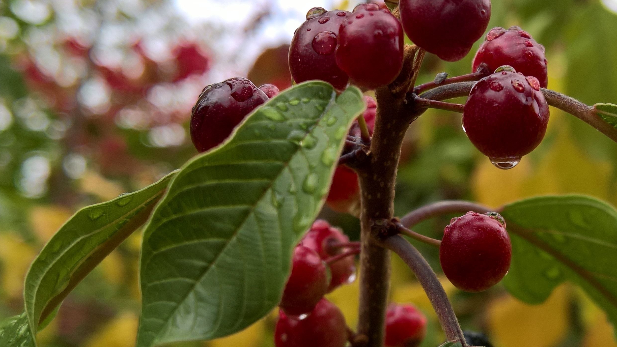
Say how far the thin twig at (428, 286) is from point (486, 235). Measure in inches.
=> 0.3 inches
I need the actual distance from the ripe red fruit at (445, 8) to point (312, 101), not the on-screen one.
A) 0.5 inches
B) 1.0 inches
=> A)
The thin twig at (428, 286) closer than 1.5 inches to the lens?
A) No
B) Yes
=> A)
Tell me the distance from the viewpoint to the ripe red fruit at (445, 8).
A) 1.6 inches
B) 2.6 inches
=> B)
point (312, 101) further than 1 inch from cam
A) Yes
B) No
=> A)
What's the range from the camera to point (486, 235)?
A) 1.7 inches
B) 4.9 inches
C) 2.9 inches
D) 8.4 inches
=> C)
